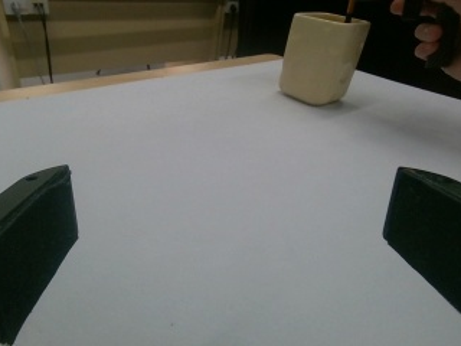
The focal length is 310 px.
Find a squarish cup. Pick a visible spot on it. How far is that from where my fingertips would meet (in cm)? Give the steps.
Where the fingertips would meet: pixel (225, 178), depth ≈ 11.2 cm
Squarish cup: pixel (323, 59), depth ≈ 40.9 cm
Ahead = object depth - fingertip depth = 40.9 - 11.2 = 29.7 cm
Right of the fingertips ≈ 15.6 cm
Down from the fingertips ≈ -15.1 cm
Total distance = √(ahead² + right² + down²) = √(29.7² + 15.6² + (-15.1)²) = 36.8 cm
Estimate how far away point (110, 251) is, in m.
0.202
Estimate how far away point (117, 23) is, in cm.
155.6
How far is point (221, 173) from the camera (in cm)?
28.7
